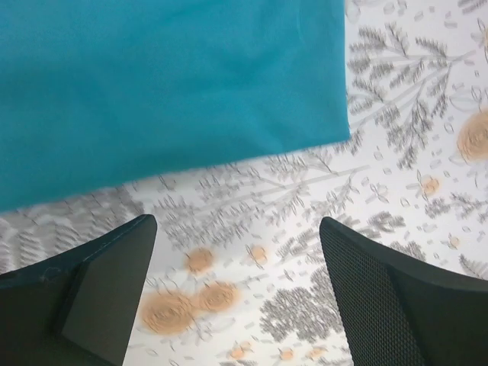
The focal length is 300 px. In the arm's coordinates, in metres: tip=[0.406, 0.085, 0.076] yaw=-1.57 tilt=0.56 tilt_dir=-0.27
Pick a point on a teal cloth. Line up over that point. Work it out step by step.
Teal cloth: at (123, 91)
Spot straight below the gripper: (222, 182)
Error right in the image ≈ -0.058 m
Error up in the image ≈ 0.061 m
Image right, in the arm's axes = (cos(yaw), sin(yaw)) = (cos(-1.57), sin(-1.57)) = (0.001, -1.000)
Image up, in the arm's axes = (-sin(yaw), cos(yaw)) = (1.000, 0.001)
Move = error right · image right + error up · image up = -0.058 · (0.001, -1.000) + 0.061 · (1.000, 0.001) = (0.061, 0.058) m
Target = tip + move = (0.406, 0.085) + (0.061, 0.058) = (0.467, 0.143) m
Distance to move = √(0.061² + 0.058²) = 0.084 m
Lined up already (within 0.02 m)? 0.084 ≥ 0.02, so no
